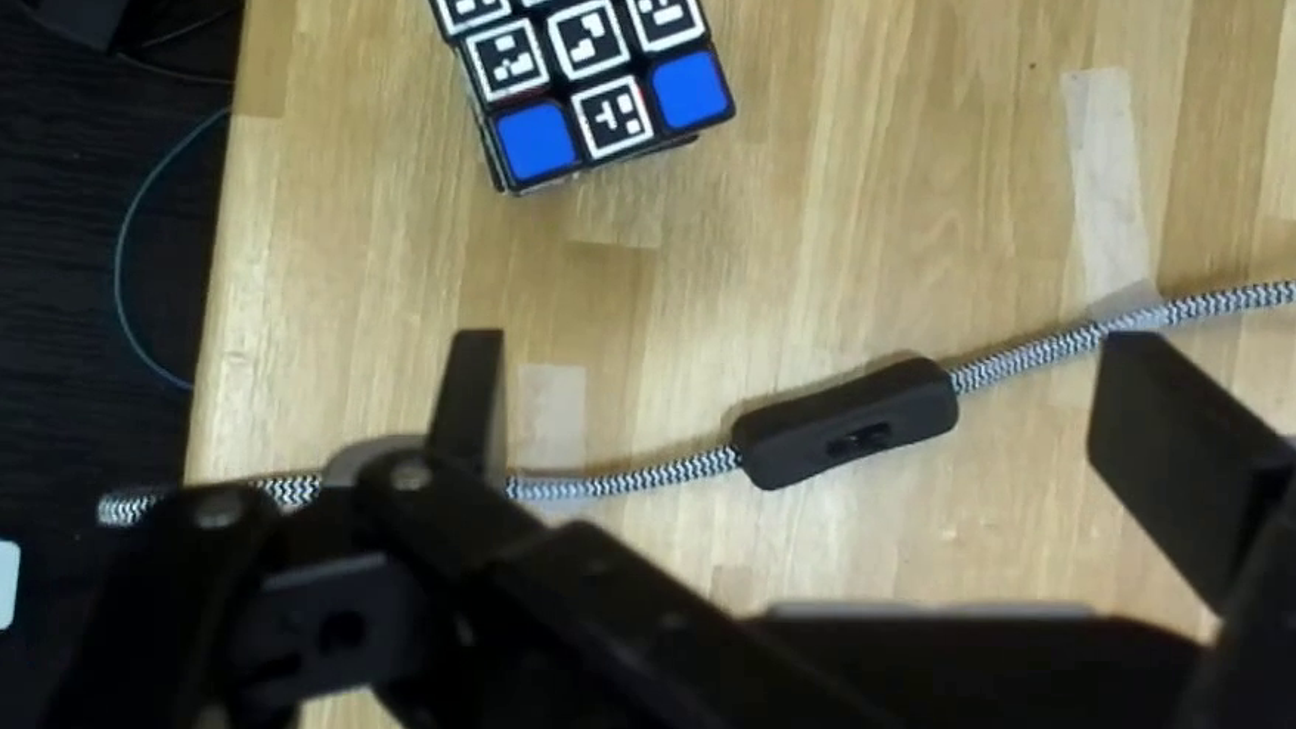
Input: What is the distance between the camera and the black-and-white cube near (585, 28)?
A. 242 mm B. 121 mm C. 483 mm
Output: A.
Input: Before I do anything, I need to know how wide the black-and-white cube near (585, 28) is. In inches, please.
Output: 0.6 in
